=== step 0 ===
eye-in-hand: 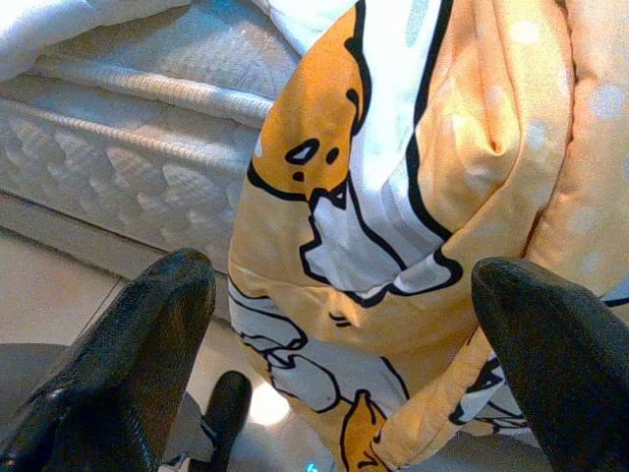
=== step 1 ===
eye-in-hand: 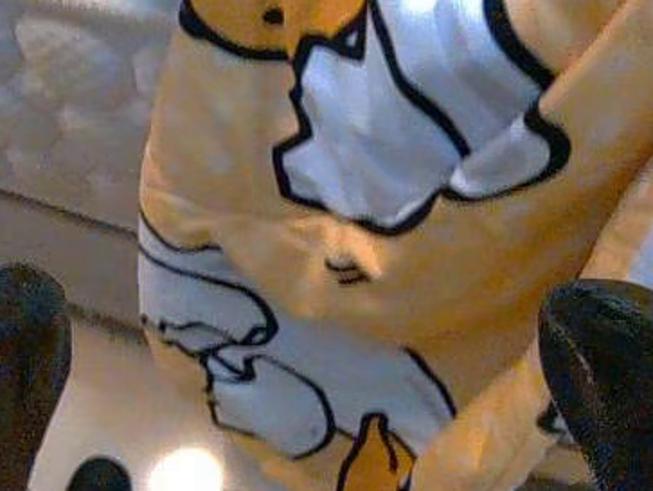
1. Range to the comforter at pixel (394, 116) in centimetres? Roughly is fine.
23 centimetres
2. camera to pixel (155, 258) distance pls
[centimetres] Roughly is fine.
39 centimetres
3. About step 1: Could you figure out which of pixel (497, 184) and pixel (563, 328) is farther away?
pixel (497, 184)
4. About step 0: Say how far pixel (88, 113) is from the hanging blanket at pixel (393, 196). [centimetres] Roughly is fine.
30 centimetres
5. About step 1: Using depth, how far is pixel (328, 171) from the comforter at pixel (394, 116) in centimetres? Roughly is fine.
6 centimetres
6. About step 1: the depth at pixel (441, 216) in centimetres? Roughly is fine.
24 centimetres
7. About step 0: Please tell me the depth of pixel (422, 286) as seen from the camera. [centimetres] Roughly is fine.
19 centimetres
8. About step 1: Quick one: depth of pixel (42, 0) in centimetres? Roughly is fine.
32 centimetres
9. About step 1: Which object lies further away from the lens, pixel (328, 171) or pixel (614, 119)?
pixel (328, 171)
